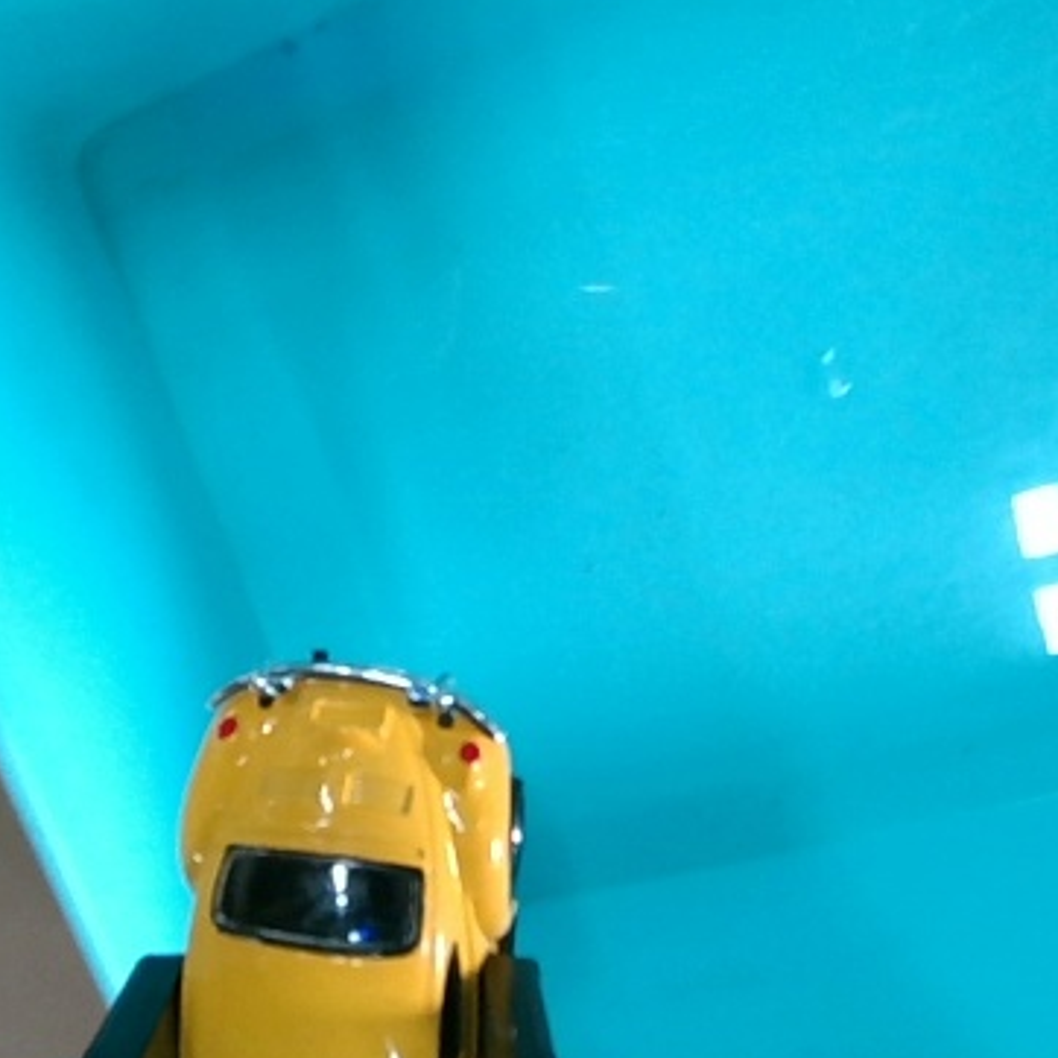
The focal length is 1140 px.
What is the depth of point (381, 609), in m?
0.290
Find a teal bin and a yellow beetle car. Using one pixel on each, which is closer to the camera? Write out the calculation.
Teal bin: pixel (770, 343), depth ~ 25.0 cm
Yellow beetle car: pixel (355, 796), depth ~ 14.0 cm
Comparison: 14.0 < 25.0
Closer to the camera: yellow beetle car
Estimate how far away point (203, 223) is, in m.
0.268
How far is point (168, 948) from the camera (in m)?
0.226
